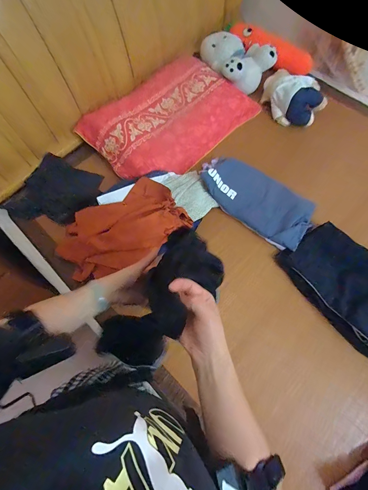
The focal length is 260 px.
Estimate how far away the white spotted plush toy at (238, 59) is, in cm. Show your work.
Edges: (202, 41), (260, 83)
Actual size ≈ 30.6 cm
Apparent size = sqrt((260 - 202)^2 + (83 - 41)^2) = 72 px
Depth = focal length * actual size / apparent size = 260 * 30.6 / 72 = 110.5 cm
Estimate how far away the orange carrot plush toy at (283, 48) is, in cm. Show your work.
Edges: (230, 28), (310, 72)
Actual size ≈ 41.2 cm
Apparent size = sqrt((310 - 230)^2 + (72 - 28)^2) = 91 px
Depth = focal length * actual size / apparent size = 260 * 41.2 / 91 = 117.7 cm
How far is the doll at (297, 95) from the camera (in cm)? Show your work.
Edges: (260, 99), (327, 99)
Actual size ≈ 27.6 cm
Apparent size = 327 - 260 = 67 px
Depth = focal length * actual size / apparent size = 260 * 27.6 / 67 = 107.1 cm
